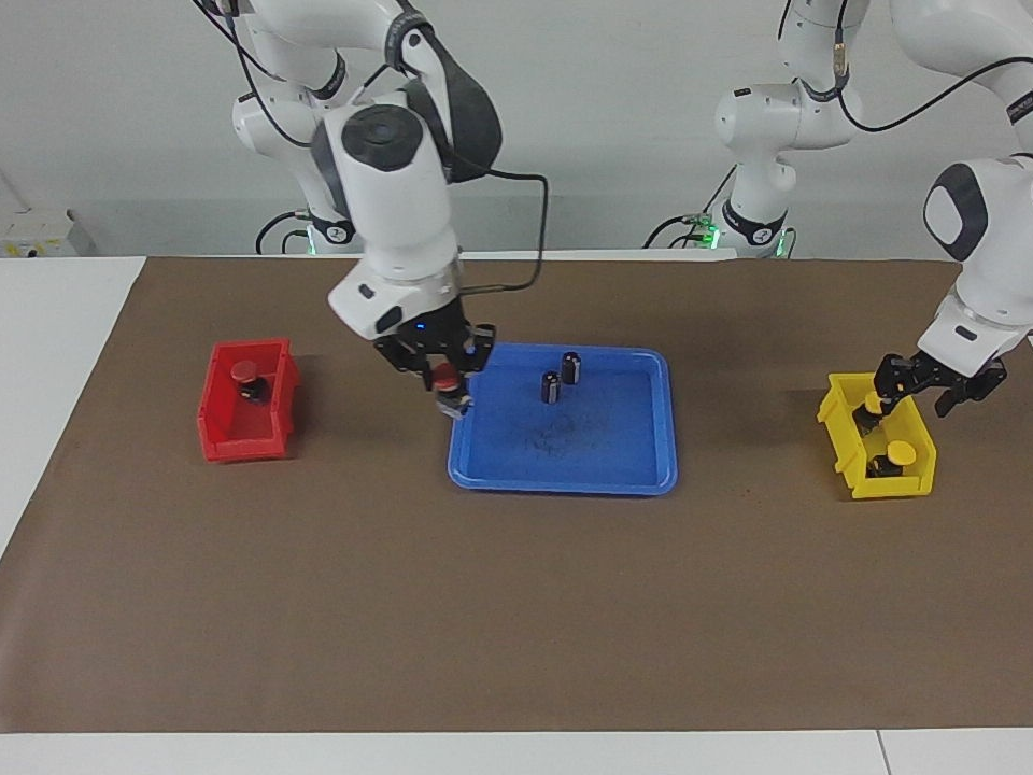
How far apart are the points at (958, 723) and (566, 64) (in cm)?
148.6
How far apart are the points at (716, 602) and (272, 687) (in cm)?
57.0
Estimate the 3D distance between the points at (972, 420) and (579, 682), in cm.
74.8
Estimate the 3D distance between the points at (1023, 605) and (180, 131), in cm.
200.1
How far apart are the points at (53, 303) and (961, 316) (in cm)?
138.4
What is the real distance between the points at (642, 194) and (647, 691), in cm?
145.2
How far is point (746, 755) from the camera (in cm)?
77.3
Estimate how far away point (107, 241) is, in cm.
194.8
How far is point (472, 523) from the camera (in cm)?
93.5
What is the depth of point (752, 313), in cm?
117.0
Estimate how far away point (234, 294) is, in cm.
117.7
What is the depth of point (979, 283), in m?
0.678
